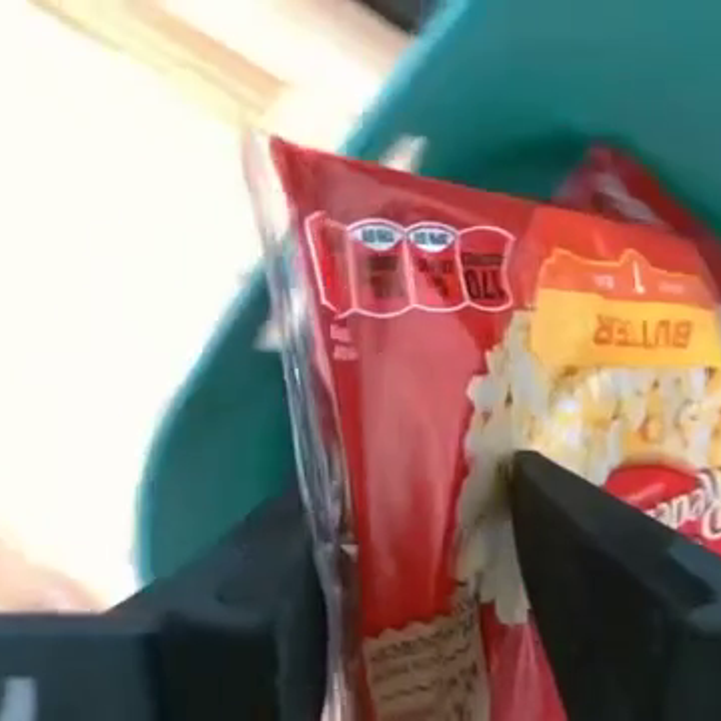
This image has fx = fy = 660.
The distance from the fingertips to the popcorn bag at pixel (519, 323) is 3 cm.
